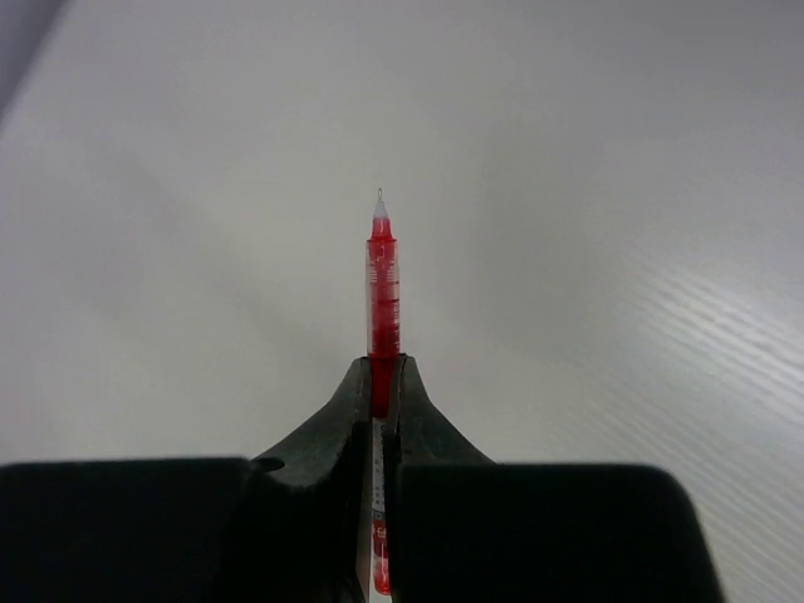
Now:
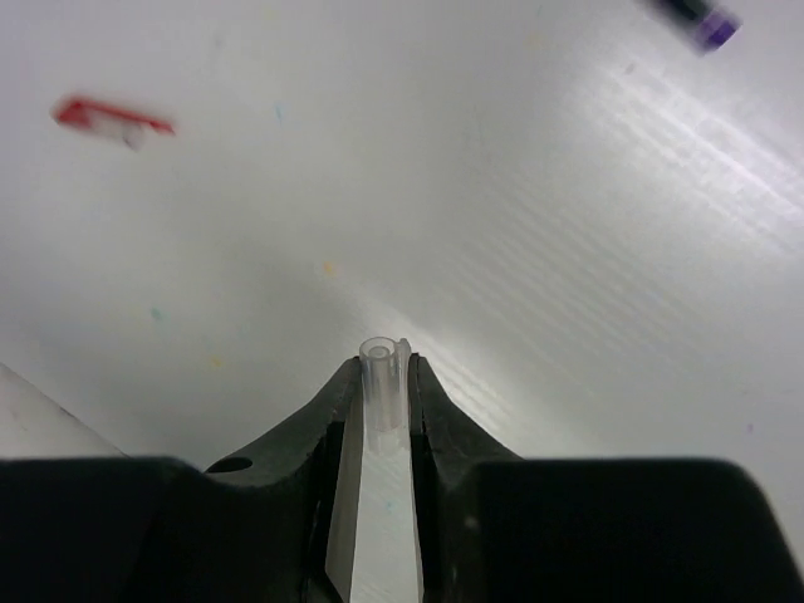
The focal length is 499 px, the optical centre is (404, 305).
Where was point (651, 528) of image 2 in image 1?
on the gripper
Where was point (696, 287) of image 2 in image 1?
out of view
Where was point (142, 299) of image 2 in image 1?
out of view
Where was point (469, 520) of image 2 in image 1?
on the gripper
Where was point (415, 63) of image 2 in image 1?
out of view
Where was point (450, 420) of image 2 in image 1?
on the gripper
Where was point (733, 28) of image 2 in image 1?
out of view
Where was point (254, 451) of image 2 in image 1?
on the gripper
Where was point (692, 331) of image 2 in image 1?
out of view
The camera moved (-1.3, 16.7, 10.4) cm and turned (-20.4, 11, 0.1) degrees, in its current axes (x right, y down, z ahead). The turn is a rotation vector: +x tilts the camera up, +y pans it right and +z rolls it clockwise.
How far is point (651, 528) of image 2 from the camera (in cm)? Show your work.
Match in image 1: it moves with the camera, so can't triangulate
Estimated depth ~ 3.1 cm
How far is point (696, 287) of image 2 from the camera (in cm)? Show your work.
Match in image 1: out of view, so can't triangulate
Estimated depth ~ 19.0 cm
